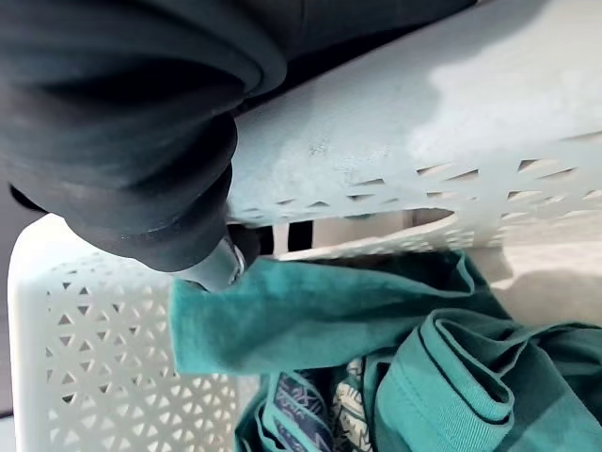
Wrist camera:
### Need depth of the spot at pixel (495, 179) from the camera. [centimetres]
7.2 centimetres.

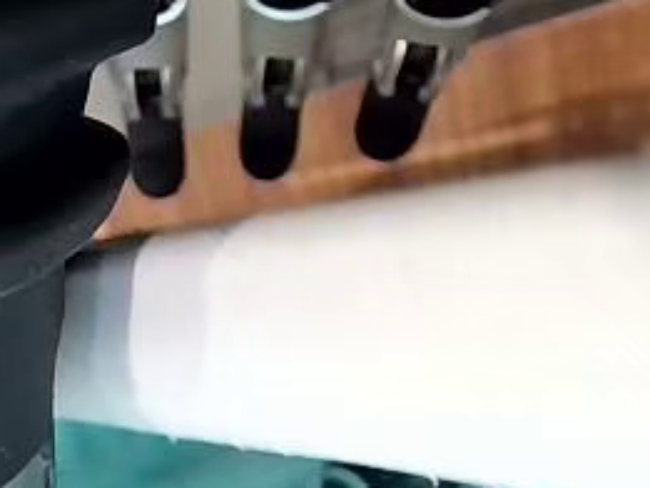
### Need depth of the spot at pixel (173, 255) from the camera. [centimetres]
9.5 centimetres.

